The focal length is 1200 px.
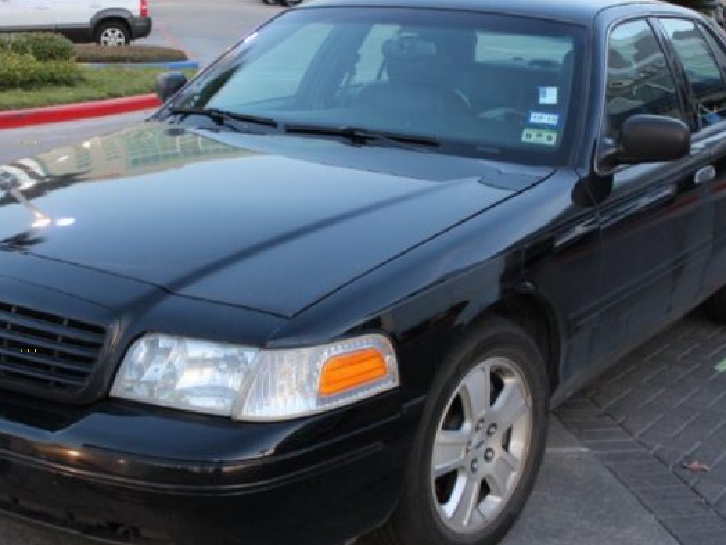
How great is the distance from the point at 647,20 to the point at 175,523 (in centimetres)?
315

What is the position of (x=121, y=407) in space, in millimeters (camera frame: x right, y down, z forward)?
(-603, 336, 2977)

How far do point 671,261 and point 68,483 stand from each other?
2.72 metres

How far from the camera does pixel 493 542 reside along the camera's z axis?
12.2 feet

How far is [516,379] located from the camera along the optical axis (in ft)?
12.3

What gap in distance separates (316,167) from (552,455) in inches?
56.9

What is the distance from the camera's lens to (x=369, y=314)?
310 cm

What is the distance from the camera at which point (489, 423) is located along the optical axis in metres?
3.65

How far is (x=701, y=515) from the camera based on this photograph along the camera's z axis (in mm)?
4097

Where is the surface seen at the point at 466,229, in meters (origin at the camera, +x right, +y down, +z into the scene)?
(0.30, -0.13, 3.54)

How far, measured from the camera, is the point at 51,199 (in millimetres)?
3683

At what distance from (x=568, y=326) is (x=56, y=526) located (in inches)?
71.6

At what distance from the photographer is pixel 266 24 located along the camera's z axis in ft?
17.3

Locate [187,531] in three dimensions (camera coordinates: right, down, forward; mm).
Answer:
(-423, 626, 2890)

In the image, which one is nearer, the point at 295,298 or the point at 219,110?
the point at 295,298

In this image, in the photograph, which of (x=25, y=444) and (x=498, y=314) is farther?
(x=498, y=314)

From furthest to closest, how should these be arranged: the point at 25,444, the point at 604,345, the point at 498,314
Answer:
the point at 604,345 > the point at 498,314 > the point at 25,444

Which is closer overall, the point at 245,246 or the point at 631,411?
the point at 245,246

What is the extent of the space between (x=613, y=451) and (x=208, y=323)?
219 cm

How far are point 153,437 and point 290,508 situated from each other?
1.24 feet

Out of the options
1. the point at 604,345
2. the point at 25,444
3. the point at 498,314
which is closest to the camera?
the point at 25,444

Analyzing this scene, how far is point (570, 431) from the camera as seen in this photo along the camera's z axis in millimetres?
4805

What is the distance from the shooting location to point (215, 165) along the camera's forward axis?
4.04m
